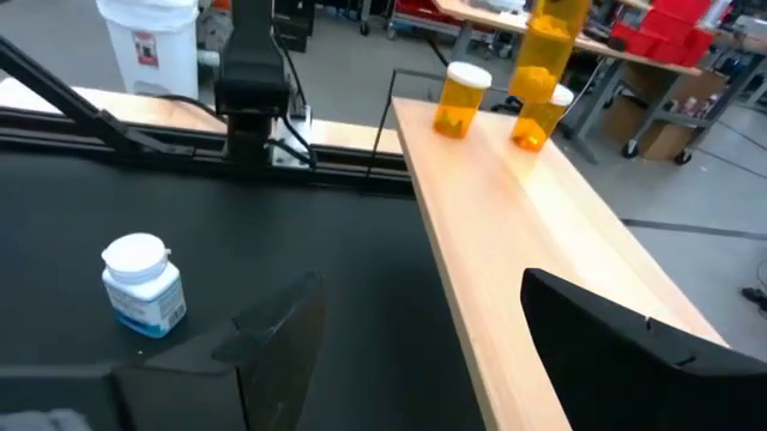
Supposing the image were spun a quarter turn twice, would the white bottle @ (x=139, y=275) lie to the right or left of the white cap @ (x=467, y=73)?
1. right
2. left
1
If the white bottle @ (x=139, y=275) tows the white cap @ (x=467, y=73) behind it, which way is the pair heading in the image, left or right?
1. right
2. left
2
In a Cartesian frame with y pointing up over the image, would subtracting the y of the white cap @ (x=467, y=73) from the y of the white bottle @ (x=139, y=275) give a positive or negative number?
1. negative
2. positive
1
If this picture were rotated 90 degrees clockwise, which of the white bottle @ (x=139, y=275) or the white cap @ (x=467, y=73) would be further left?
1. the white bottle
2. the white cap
1
